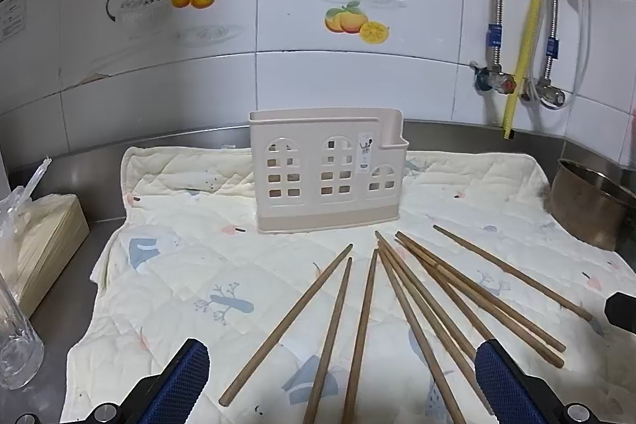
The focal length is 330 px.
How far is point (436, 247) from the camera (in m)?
0.40
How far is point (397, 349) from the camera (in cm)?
26.3
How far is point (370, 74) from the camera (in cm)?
46.3
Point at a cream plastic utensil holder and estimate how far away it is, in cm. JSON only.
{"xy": [328, 167], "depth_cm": 37.7}
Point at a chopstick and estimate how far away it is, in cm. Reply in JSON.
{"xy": [310, 414], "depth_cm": 20.9}
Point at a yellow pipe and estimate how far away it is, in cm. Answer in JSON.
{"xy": [536, 7], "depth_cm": 37.6}
